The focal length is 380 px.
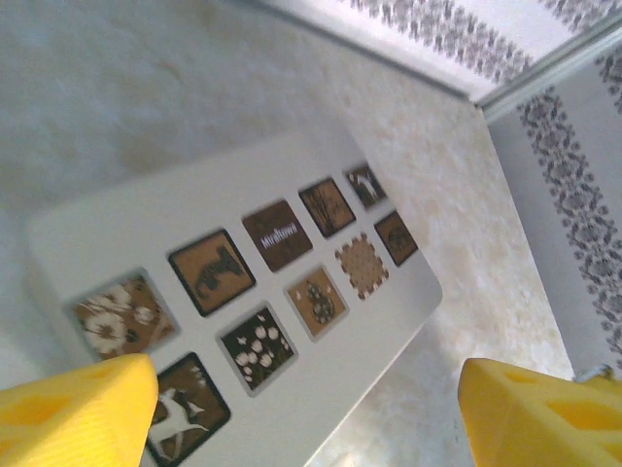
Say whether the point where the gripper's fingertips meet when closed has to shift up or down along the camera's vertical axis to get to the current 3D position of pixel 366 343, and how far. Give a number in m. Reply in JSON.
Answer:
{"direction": "down", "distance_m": 0.037}

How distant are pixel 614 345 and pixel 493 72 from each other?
19.73 inches

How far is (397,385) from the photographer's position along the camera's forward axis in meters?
0.370

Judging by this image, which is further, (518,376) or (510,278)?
(510,278)

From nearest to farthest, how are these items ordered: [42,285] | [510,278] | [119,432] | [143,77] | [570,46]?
[119,432] → [42,285] → [143,77] → [510,278] → [570,46]

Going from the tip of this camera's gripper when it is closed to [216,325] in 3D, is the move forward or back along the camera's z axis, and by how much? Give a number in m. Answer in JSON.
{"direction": "forward", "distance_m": 0.105}

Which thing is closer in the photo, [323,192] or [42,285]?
[42,285]

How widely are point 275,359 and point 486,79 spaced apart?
0.700 metres

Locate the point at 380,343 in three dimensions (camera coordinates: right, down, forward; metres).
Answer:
(0.052, 0.073, 0.260)

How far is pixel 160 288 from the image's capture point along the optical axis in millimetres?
190

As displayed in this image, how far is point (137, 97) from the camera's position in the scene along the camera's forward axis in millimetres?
314

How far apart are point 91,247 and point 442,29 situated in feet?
1.928

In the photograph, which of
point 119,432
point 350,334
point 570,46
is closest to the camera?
point 119,432

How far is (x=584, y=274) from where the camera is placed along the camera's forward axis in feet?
2.089

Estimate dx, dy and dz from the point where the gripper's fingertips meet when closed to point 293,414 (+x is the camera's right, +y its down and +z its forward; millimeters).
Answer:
(-7, 63, 114)

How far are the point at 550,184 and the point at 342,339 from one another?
630mm

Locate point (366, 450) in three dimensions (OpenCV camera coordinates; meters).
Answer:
(0.053, 0.183, 0.325)

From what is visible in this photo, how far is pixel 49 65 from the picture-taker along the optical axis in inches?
11.02

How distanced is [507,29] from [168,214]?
24.94 inches

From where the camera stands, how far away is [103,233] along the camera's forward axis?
0.183 m

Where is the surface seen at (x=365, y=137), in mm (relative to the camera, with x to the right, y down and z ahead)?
(77, -123, 477)

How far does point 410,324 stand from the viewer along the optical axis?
0.283 meters

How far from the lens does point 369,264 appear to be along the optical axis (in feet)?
0.916

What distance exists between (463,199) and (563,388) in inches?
20.95

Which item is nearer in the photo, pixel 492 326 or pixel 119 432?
pixel 119 432

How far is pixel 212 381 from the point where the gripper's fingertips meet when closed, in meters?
0.112

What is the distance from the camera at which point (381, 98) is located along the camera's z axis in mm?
530
